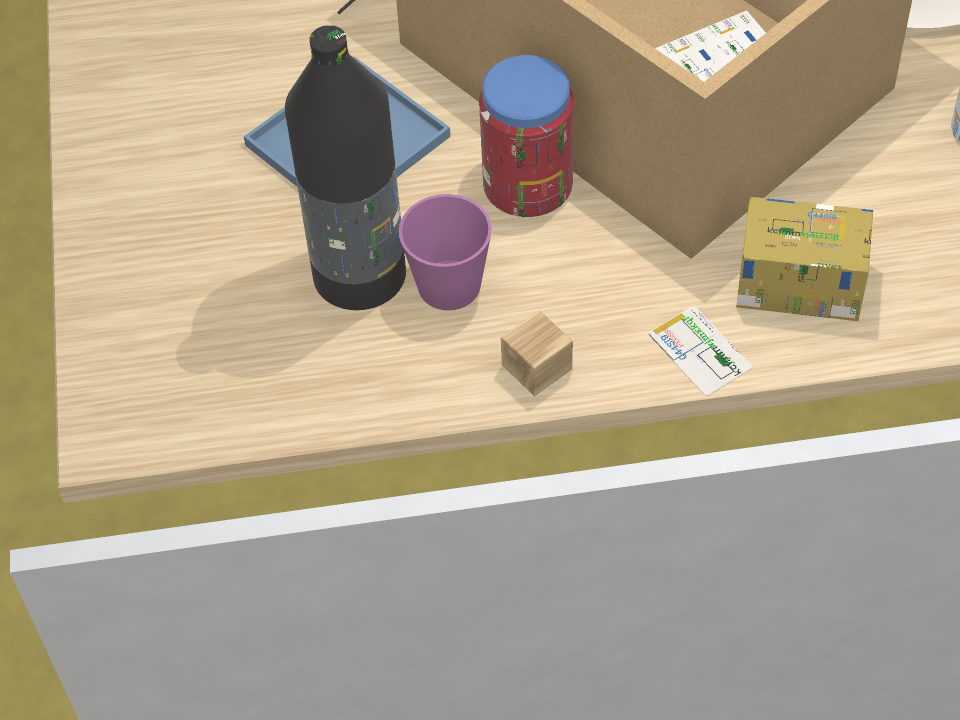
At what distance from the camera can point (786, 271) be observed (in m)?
1.769

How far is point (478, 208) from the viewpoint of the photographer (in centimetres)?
179.7

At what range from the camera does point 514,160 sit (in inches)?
71.72

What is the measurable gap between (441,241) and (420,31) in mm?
259

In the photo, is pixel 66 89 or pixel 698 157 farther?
pixel 66 89

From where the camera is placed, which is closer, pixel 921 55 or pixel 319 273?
pixel 319 273

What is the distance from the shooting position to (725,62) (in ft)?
6.499

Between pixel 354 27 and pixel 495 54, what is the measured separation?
0.213 m

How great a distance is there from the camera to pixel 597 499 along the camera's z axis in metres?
1.564

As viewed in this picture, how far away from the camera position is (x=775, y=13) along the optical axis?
6.626 ft

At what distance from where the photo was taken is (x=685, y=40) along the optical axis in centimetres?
200.0

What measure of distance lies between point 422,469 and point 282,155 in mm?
937

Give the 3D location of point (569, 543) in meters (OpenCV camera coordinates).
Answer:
(0.073, 0.149, 1.614)

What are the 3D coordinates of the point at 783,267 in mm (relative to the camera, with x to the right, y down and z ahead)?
(270, -82, 1765)

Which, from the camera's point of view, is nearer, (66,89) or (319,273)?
(319,273)

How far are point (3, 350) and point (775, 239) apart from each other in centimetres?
152.8

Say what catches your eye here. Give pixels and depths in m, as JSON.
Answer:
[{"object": "jar", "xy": [526, 135], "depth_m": 1.792}, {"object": "cup", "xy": [446, 242], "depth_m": 1.846}]

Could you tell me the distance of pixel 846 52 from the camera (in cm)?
183.5
